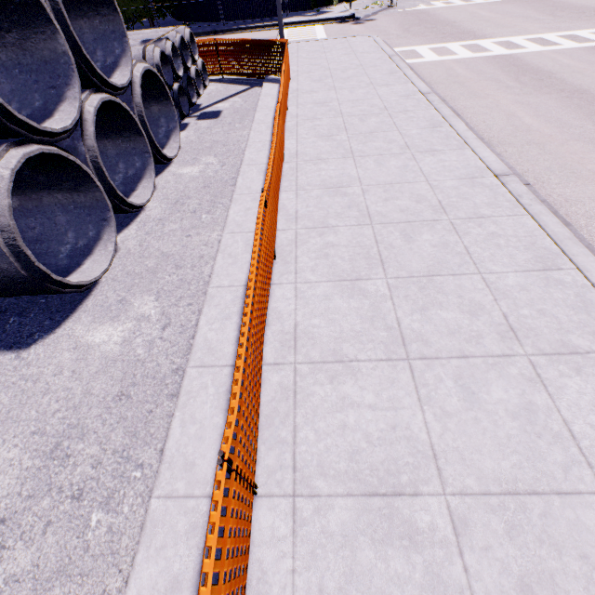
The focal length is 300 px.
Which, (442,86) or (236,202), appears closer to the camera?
(236,202)

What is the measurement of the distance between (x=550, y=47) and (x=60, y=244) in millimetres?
18566

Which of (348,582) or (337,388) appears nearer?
(348,582)

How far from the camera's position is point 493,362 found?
3182mm

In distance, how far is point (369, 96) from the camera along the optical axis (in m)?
9.15

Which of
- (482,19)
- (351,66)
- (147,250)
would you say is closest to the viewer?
(147,250)

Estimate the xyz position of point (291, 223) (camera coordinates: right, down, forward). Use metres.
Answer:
(-0.10, -1.27, 5.11)

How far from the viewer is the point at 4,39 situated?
421 cm

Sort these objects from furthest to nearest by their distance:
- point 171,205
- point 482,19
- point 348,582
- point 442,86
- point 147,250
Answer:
1. point 482,19
2. point 442,86
3. point 171,205
4. point 147,250
5. point 348,582

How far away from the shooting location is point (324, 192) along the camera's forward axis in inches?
223

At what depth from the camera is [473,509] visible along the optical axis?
2381mm

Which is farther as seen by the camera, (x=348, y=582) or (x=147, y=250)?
(x=147, y=250)

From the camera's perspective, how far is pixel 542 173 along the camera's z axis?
603 cm

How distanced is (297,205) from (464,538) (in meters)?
4.91

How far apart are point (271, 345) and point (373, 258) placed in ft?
6.57

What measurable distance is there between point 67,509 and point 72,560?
0.42 meters

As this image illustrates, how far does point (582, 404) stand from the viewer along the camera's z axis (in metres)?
2.83

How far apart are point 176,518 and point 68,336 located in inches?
115

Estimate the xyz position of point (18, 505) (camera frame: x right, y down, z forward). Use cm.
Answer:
(-260, 194, 277)

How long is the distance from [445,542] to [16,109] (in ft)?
24.5

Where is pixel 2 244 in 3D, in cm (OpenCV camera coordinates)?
(-333, -59, 335)

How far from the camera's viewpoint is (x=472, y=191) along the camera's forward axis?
17.5 ft

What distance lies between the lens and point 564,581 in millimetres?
2080
